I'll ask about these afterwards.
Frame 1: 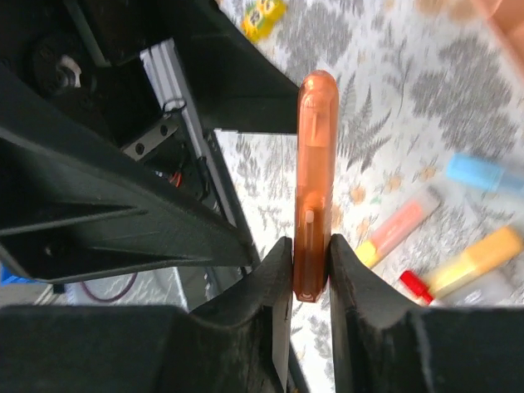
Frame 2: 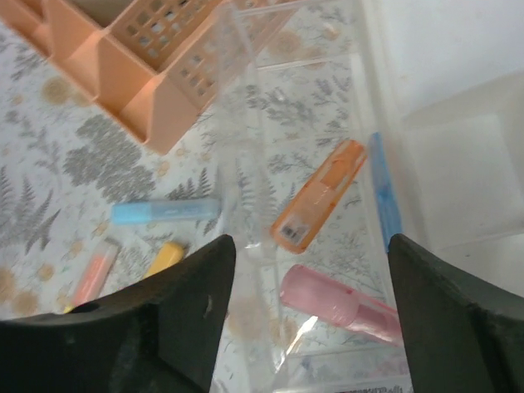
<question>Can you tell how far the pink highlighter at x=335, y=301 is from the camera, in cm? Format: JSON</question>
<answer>{"result_cm": 21.8}</answer>
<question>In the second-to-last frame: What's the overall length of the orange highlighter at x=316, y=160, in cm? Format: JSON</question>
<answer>{"result_cm": 7.8}</answer>
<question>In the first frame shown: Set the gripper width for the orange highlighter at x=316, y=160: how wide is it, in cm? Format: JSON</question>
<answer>{"result_cm": 1.2}</answer>
